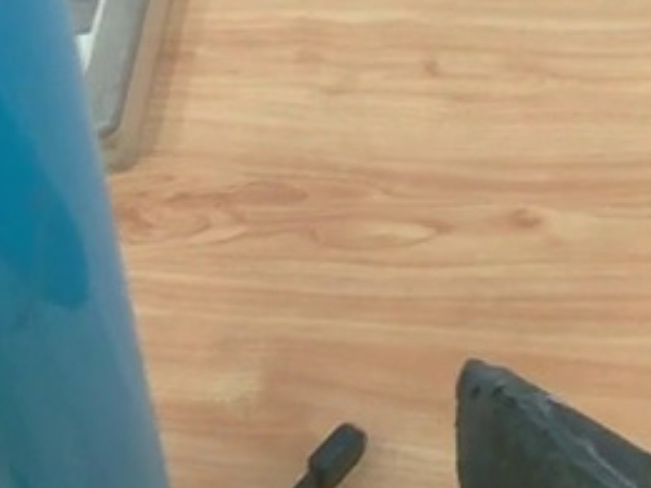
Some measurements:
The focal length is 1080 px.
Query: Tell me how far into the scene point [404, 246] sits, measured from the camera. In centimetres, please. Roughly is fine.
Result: 39 centimetres
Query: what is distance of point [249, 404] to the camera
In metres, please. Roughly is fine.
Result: 0.36 metres
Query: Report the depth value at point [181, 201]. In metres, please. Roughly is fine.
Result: 0.42 metres
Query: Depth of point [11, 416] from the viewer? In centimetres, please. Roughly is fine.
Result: 10 centimetres
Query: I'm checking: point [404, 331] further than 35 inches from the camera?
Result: nope
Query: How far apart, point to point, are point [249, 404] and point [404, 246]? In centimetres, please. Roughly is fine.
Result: 8 centimetres
